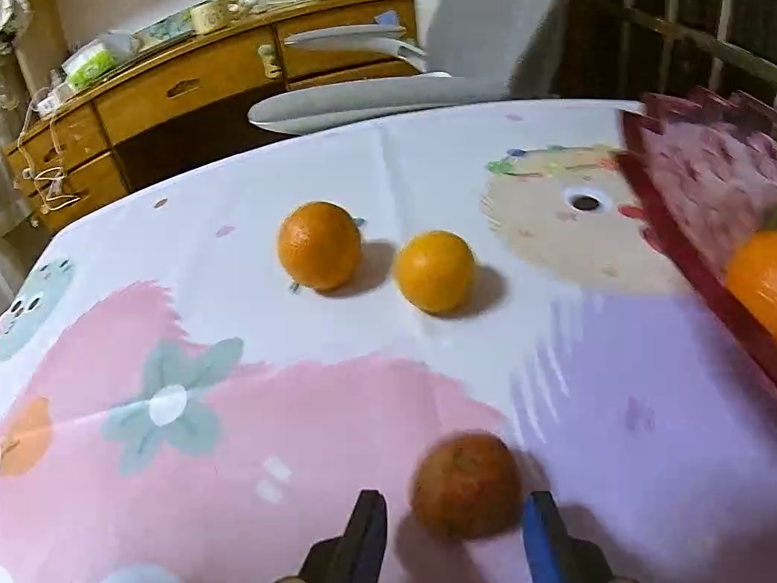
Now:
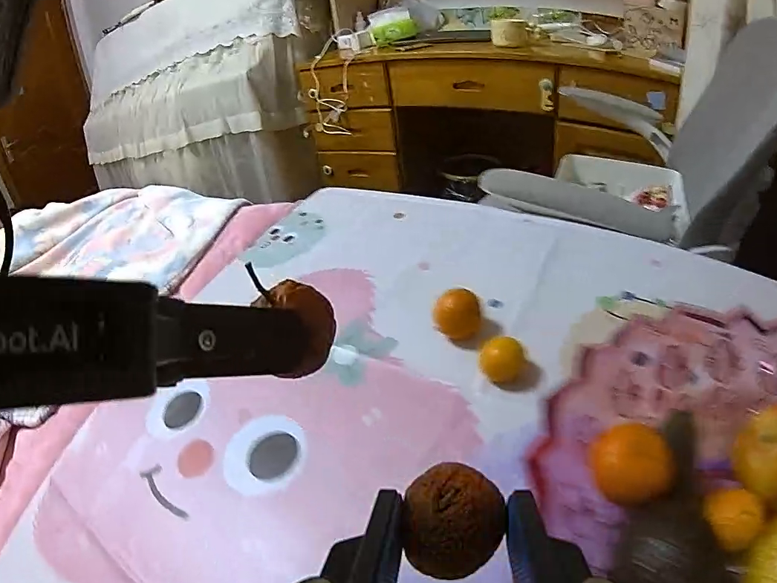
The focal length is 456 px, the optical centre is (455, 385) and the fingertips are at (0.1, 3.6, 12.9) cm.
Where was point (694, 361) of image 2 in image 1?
[697, 162]
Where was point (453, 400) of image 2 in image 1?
[394, 372]
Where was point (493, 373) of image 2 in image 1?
[436, 296]
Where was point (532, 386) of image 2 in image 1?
[501, 295]
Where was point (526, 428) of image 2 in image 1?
[542, 353]
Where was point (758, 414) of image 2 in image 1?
out of view
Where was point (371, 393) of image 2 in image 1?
[249, 440]
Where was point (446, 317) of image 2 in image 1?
[305, 255]
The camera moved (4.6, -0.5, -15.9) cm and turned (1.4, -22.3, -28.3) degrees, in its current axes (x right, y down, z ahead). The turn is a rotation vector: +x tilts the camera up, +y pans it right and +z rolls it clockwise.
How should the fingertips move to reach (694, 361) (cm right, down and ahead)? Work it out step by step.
In image 1: (697, 162)
Lens distortion: too large to triangulate
Depth: about 27.2 cm
Right of the camera: about 15.8 cm
Down from the camera: about -1.6 cm
From the fingertips = (right, down, depth) - fingertips = (15.8, -1.6, 27.2) - (0.1, 3.6, 12.9) = (15.7, -5.2, 14.3) cm
Is that point where the fingertips would close? no
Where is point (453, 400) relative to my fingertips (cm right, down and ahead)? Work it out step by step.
In image 1: (394, 372)
Lens distortion: small
Without the rotation = (394, 372) rotated by (-1.4, 22.3, 28.3) degrees = (578, 399)
Disparity in x = 578 - 453 = 125 px
Pixels from centre = 578 - 455 = 123 px
Depth = (focal length * move right - pixels from centre * move ahead) / disparity = (456 * 4.6 - 123 * (-15.9)) / 125 = (2097.6 - (-1955.7)) / 125 = 4053.3 / 125 = 32.4 cm
Right of the camera = (x - centre x) * depth / focal length = (453 - 455) * 32.4 / 456 = -0.1 cm
Down from the camera = (y - centre y) * depth / focal length = (400 - 385) * 32.4 / 456 = 1.1 cm
From the fingertips = (right, down, depth) - fingertips = (-0.1, 1.1, 32.4) - (0.1, 3.6, 12.9) = (-0.2, -2.5, 19.5) cm
Is that point where the fingertips would close? no
